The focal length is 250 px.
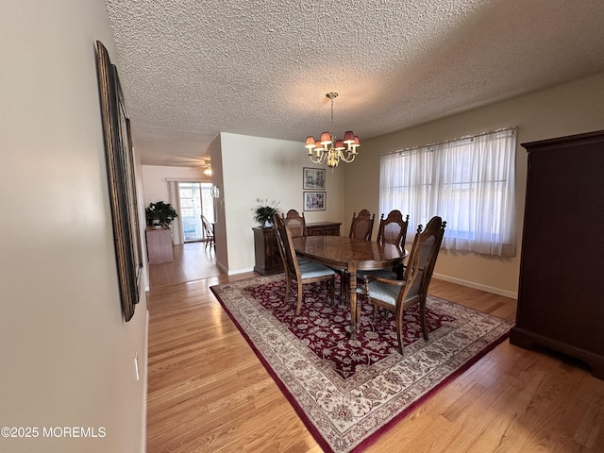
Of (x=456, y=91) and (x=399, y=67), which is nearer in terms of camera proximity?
(x=399, y=67)

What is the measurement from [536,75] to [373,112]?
162 centimetres

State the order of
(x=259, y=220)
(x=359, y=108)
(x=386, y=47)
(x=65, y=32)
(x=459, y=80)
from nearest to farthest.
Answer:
(x=65, y=32), (x=386, y=47), (x=459, y=80), (x=359, y=108), (x=259, y=220)

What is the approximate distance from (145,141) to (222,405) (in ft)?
14.6

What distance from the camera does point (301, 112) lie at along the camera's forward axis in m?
3.27

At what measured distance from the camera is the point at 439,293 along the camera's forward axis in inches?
131

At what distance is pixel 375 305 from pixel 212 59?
8.23ft

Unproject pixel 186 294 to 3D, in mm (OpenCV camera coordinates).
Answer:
(-1620, 959, 3471)

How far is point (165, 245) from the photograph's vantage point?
5.34 meters

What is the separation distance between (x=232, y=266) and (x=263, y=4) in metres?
3.66

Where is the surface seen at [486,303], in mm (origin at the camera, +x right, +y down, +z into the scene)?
(2242, 935, 3010)

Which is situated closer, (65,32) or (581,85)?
(65,32)

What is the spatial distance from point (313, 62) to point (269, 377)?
2543 millimetres

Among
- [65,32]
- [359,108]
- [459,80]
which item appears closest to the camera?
[65,32]

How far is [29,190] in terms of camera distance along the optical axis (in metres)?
0.37

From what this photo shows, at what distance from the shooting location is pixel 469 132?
3404 mm

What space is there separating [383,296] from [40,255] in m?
2.17

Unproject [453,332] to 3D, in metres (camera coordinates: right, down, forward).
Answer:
(1.43, 1.00, 2.34)

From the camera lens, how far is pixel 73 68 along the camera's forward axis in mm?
661

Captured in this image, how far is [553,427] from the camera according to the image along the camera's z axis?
4.60 ft

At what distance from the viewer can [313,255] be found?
8.18ft

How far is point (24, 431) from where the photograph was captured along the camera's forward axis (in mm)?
305
